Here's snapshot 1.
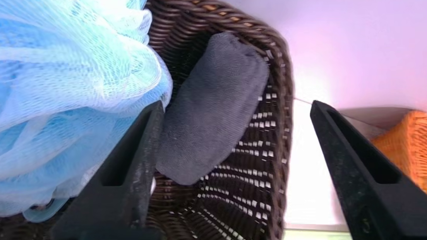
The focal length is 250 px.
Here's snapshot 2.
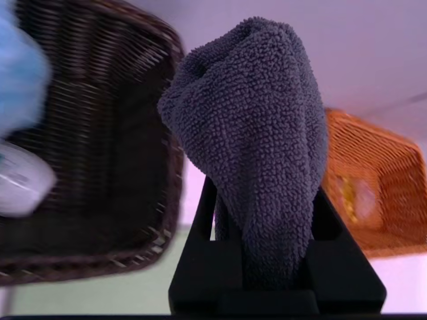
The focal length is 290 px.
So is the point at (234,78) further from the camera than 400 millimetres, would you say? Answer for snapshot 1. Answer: no
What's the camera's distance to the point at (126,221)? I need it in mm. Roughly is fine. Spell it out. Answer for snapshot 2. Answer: two hundred forty-three millimetres
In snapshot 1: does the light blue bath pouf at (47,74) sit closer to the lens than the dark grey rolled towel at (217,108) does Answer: yes
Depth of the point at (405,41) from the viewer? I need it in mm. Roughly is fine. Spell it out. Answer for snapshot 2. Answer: two hundred seventy-seven millimetres
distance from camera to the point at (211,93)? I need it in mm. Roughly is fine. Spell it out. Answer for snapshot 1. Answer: one hundred ninety-seven millimetres
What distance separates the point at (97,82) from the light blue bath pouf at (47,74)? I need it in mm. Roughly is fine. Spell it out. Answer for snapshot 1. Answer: eighteen millimetres
